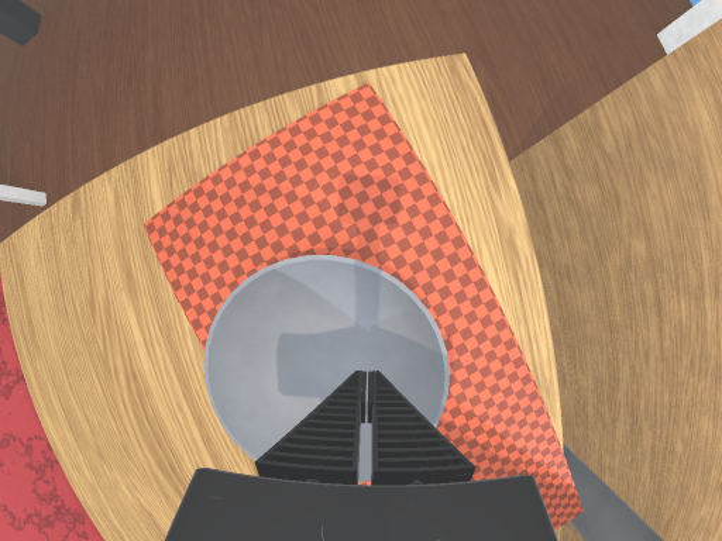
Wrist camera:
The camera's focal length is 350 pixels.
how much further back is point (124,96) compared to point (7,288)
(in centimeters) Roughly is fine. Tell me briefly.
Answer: It's 69 cm deeper.
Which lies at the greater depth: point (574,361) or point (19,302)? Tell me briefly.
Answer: Looks like point (574,361).
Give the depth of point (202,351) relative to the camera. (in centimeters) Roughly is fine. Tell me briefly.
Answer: 25 cm.
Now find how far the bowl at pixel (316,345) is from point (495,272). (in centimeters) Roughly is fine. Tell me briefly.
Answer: Looks like 14 cm.
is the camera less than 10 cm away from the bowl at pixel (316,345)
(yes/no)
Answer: no
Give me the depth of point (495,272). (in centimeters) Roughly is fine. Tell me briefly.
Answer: Depth: 25 cm.
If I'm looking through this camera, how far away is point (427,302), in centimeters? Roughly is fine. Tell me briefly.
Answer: Close to 25 cm.
